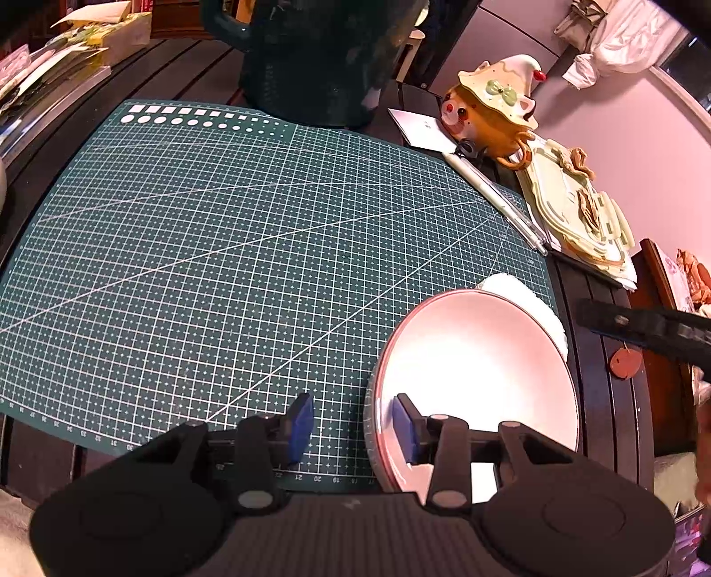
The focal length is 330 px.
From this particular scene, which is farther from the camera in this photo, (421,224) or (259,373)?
(421,224)

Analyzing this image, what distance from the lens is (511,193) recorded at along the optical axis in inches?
12.71

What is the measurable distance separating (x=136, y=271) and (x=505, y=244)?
0.285m

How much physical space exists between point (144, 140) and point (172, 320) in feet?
0.554

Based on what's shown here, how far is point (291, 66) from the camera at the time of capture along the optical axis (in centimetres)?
23.4

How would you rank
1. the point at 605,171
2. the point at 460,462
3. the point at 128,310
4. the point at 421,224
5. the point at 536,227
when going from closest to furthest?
the point at 460,462
the point at 128,310
the point at 421,224
the point at 536,227
the point at 605,171

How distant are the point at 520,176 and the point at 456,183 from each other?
131mm

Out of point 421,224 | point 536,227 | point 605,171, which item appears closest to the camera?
point 421,224

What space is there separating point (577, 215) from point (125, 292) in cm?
44.2

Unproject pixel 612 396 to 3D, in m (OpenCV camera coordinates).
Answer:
(0.250, 0.061, 0.258)

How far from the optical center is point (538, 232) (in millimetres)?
295

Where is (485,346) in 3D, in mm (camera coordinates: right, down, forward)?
(70, 7, 176)

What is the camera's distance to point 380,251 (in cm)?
22.0

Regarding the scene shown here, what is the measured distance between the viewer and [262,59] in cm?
22.7

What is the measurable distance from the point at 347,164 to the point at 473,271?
131 millimetres

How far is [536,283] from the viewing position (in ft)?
0.876

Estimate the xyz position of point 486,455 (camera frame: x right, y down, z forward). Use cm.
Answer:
(3.9, 3.7, 9.3)

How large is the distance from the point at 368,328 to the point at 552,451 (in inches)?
5.16

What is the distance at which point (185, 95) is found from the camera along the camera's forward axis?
0.753 feet

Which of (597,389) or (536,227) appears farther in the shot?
(536,227)

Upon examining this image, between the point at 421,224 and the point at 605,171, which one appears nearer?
the point at 421,224

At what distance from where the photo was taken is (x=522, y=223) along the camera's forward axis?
28.9 cm

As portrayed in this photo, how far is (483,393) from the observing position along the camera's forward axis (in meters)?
0.177
